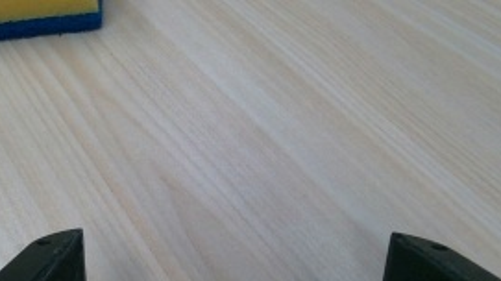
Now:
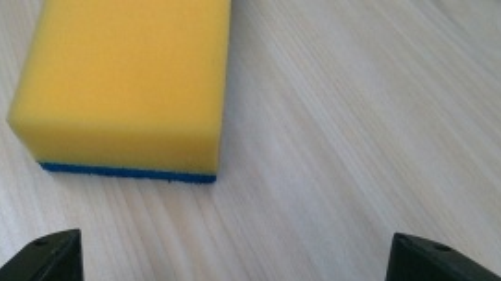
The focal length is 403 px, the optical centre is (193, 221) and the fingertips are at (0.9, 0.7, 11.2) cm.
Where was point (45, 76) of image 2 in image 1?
out of view
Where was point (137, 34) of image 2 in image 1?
out of view
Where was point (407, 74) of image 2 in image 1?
out of view
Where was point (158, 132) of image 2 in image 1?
out of view
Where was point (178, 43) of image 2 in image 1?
out of view
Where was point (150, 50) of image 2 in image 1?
out of view
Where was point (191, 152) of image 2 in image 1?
out of view
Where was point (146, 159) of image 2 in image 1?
[29, 6]
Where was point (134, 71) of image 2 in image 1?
out of view
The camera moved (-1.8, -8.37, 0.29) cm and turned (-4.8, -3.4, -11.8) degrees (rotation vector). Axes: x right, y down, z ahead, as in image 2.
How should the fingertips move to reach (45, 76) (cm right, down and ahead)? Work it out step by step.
Match in image 1: out of view, so can't triangulate
Depth by eye ≈ 13.5 cm
Right of the camera = (x − centre x) × depth / focal length = (45 − 193) × 13.5 / 403 = -5.0 cm
Down from the camera = (y − centre y) × depth / focal length = (76 − 221) × 13.5 / 403 = -4.9 cm
From the fingertips = (right, down, depth) − fingertips = (-5.0, -4.9, 13.5) − (0.9, 0.7, 11.2) = (-5.9, -5.6, 2.3) cm
Would closing now pinch that exact spot? no
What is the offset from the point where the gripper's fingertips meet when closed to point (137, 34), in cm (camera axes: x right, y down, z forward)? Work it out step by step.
Match in image 1: out of view, so can't triangulate
Depth by eye ≈ 14.1 cm
Right of the camera = (x − centre x) × depth / focal length = (137 − 193) × 14.1 / 403 = -2.0 cm
Down from the camera = (y − centre y) × depth / focal length = (34 − 221) × 14.1 / 403 = -6.5 cm
From the fingertips = (right, down, depth) − fingertips = (-2.0, -6.5, 14.1) − (0.9, 0.7, 11.2) = (-2.9, -7.2, 2.9) cm
Would closing now pinch that exact spot? no
